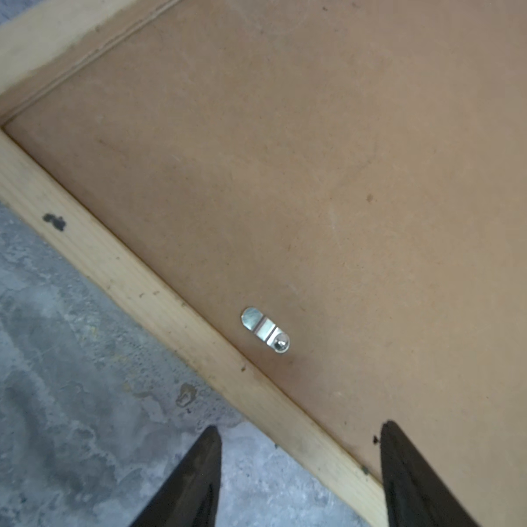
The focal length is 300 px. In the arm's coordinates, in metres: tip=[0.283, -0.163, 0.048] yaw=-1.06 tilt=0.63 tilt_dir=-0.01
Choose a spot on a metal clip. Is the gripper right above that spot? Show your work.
Metal clip: at (265, 330)
Spot straight below the gripper: (274, 412)
Offset right in the image ≈ -0.003 m
Offset up in the image ≈ 0.030 m
Image right, in the arm's axes = (cos(yaw), sin(yaw)) = (cos(-1.06), sin(-1.06)) = (0.489, -0.872)
Image up, in the arm's axes = (-sin(yaw), cos(yaw)) = (0.872, 0.489)
Move = offset right · image right + offset up · image up = -0.003 · (0.489, -0.872) + 0.030 · (0.872, 0.489) = (0.025, 0.017) m
Target = tip + move = (0.283, -0.163) + (0.025, 0.017) = (0.308, -0.146) m
Length of the move = √(0.025² + 0.017²) = 0.030 m
Lined up (within 0.02 m)? 0.030 ≥ 0.02, so no
